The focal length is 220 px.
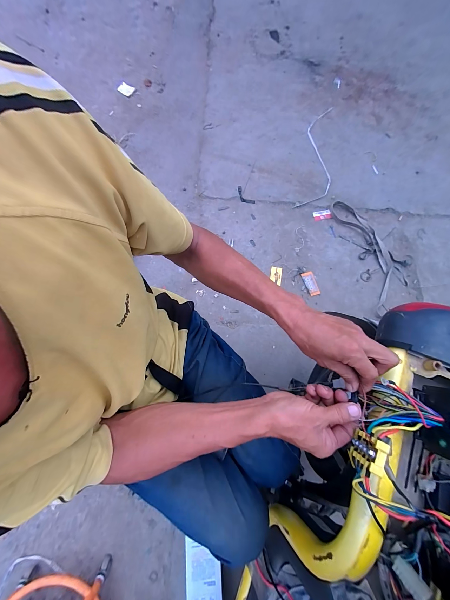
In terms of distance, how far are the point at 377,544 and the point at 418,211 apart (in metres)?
1.33

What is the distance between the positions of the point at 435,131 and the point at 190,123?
4.339 ft

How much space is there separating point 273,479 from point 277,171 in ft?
4.02

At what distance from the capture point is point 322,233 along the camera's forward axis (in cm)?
105.6

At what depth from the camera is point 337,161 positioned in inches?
45.49

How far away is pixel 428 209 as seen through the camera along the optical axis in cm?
108.0

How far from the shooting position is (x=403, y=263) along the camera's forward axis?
1.01m

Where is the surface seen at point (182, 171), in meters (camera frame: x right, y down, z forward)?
(-0.211, -0.639, 1.094)

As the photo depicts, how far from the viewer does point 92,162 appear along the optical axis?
19.4 cm

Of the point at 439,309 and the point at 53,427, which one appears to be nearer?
the point at 53,427

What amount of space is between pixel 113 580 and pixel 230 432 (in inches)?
33.13

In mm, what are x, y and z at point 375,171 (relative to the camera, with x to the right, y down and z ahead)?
(757, -645, 1110)

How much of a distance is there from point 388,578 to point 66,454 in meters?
0.44

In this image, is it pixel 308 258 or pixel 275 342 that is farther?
pixel 308 258

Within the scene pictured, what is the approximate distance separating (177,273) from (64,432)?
0.80 m

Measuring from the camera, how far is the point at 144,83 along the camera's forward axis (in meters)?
1.16

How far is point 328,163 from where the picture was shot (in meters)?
1.15

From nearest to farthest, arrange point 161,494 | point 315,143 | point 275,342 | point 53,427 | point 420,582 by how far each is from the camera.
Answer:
point 53,427
point 420,582
point 161,494
point 275,342
point 315,143

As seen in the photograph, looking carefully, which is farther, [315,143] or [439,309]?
[315,143]

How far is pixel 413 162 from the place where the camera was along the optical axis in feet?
3.81

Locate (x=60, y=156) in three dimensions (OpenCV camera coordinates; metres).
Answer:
(-0.130, -0.113, 0.175)

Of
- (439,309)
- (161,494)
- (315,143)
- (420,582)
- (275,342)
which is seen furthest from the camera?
(315,143)

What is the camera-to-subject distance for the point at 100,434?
31.0cm
